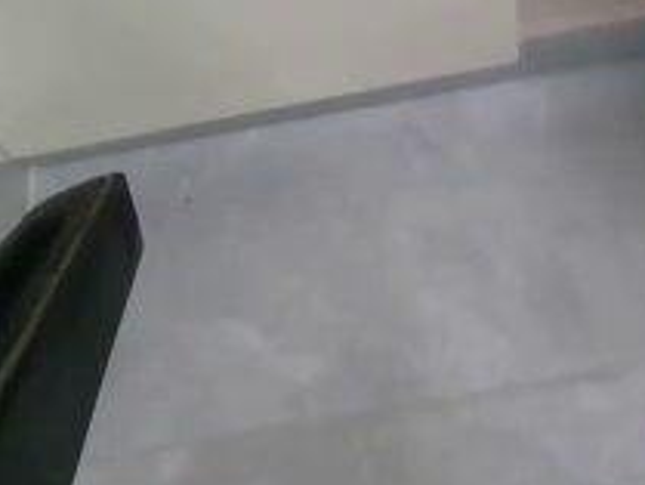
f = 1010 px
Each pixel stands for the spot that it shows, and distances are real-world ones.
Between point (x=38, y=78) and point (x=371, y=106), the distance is 11 inches.
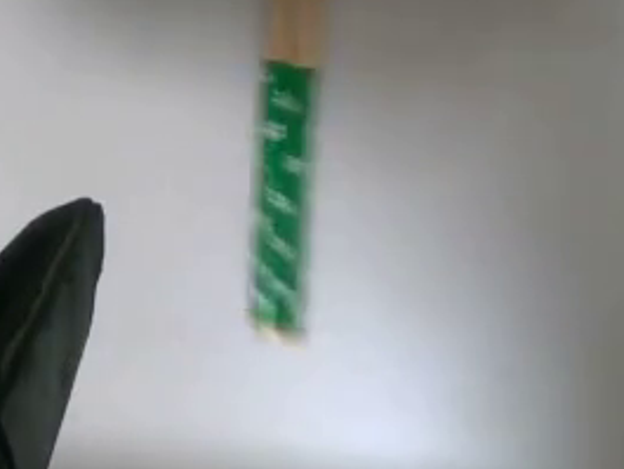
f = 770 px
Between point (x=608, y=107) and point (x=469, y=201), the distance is 2 inches.
